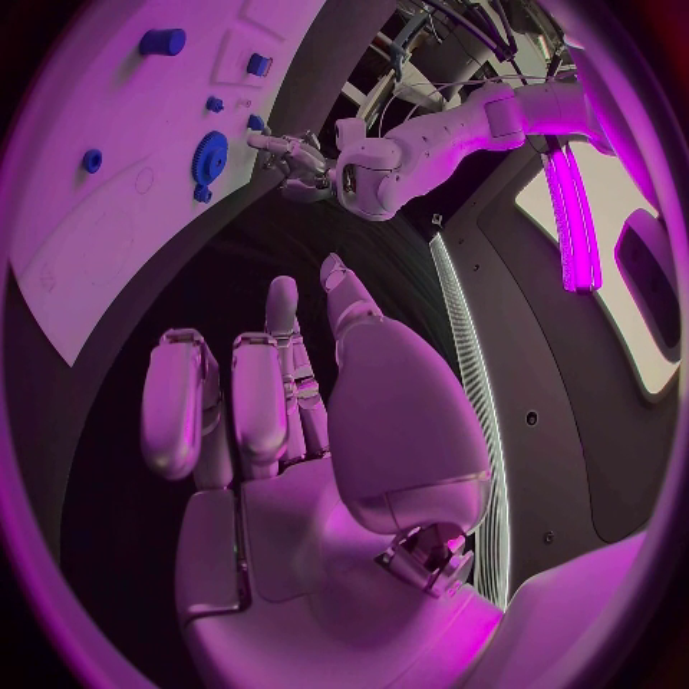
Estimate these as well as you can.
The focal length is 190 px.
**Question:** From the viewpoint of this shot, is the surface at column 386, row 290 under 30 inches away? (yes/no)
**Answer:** No.

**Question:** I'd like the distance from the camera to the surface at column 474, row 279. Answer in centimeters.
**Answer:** Roughly 170.9 centimeters.

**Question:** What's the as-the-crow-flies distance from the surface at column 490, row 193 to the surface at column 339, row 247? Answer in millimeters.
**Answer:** Roughly 2380 millimeters.

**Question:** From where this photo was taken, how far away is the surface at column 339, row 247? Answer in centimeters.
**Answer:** Roughly 113.9 centimeters.

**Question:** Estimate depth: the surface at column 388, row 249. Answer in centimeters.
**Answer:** Roughly 159.3 centimeters.

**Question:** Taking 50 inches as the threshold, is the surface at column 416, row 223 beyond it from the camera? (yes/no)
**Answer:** Yes.

